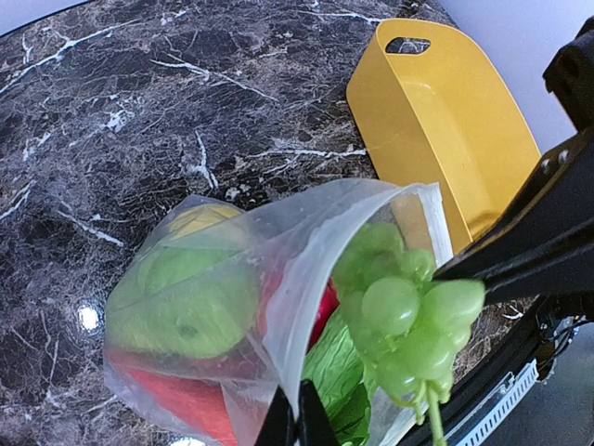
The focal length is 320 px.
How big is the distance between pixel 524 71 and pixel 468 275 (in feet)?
2.365

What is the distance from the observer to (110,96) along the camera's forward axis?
0.312 meters

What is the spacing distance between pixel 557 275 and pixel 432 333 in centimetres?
4.4

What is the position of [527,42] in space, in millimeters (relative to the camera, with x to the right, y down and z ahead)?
(520, -396, 477)

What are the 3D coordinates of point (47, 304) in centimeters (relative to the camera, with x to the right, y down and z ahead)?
(-24.0, 7.9, 24.7)

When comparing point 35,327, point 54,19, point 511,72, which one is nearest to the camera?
point 35,327

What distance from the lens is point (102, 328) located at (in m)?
0.259

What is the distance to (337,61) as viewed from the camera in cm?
41.0

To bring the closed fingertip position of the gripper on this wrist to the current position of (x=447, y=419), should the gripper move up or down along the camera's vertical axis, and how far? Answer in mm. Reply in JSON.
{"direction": "down", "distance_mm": 202}

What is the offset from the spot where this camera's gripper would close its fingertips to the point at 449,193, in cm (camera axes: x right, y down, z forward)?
(13.9, -8.1, 16.3)

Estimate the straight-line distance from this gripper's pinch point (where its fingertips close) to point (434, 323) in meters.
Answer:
0.050

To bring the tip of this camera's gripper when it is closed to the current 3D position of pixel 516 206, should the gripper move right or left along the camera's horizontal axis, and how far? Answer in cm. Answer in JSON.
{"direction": "right", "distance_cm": 8.7}

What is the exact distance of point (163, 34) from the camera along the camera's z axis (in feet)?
1.145

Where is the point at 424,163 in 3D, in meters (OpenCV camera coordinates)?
(0.126, -0.057, 0.274)

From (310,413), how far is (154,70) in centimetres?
39.2

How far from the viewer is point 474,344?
364 mm

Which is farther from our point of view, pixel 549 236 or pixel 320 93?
pixel 320 93

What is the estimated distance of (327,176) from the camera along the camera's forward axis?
1.180 feet

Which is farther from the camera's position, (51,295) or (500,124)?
(500,124)

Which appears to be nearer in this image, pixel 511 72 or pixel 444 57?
pixel 444 57

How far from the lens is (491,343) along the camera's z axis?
1.224 ft

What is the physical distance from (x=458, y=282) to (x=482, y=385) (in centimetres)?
39.8

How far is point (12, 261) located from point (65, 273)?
2.74 inches

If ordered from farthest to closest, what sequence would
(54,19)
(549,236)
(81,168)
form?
(54,19)
(81,168)
(549,236)

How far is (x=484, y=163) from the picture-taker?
40.5 centimetres

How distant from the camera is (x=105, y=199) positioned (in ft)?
0.941

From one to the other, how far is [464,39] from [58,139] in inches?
20.75
